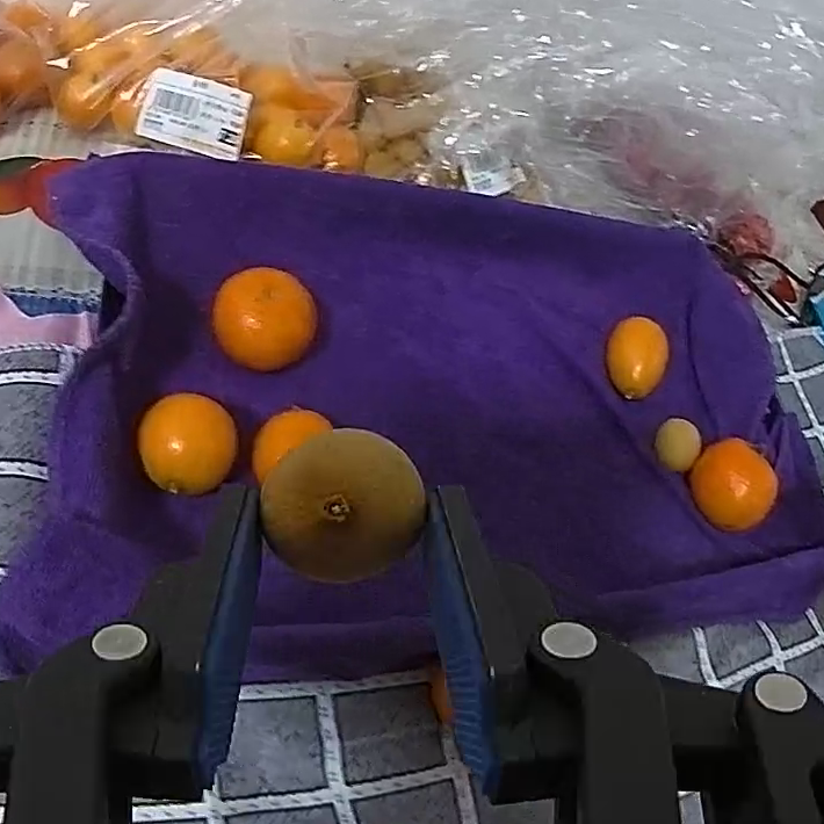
As seen in the frame, should the yellow-brown kiwi-like fruit near (x=341, y=506) be carried up or down to reach the purple terry towel near (x=464, y=312)?
up
The yellow-brown kiwi-like fruit near (x=341, y=506): which way does the small yellow fruit near (x=638, y=344) have to move to get there, right or left?
left
If the robot picked up the yellow-brown kiwi-like fruit near (x=341, y=506) and set it down at the purple terry towel near (x=464, y=312), would the object move farther from the camera or closer to the camera?
farther
Which is it in the photo: is the purple terry towel near (x=464, y=312) to the left or to the right of the small yellow fruit near (x=638, y=344)?
left
in the photo, does the yellow-brown kiwi-like fruit near (x=341, y=506) have to go down or up to get to the small yellow fruit near (x=638, y=344)?
up
Does moving the small yellow fruit near (x=638, y=344) to where the yellow-brown kiwi-like fruit near (x=341, y=506) is mean moving it farther from the camera or closer to the camera?
closer
